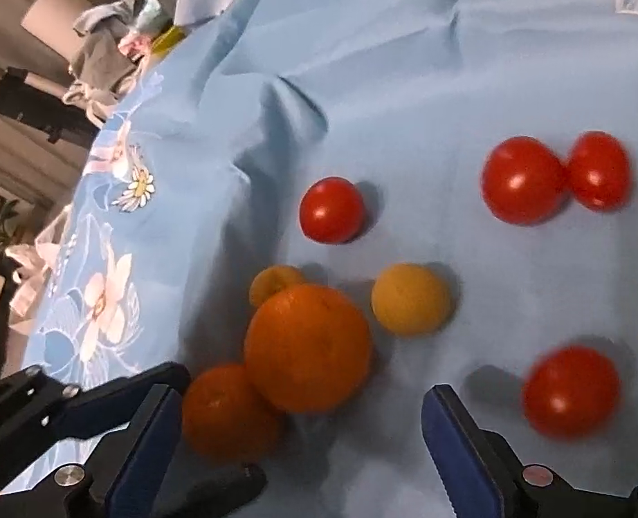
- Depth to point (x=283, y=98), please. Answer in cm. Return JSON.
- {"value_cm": 23.0}
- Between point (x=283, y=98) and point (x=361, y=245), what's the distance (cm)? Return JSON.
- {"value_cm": 10.4}
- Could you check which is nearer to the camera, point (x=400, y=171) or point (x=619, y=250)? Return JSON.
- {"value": "point (x=619, y=250)"}
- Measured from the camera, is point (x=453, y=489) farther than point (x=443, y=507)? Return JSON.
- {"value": false}
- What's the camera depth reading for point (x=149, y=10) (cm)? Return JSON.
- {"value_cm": 55.6}
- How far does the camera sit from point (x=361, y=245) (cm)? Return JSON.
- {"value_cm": 18.5}
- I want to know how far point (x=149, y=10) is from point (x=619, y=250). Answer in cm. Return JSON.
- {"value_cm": 69.3}
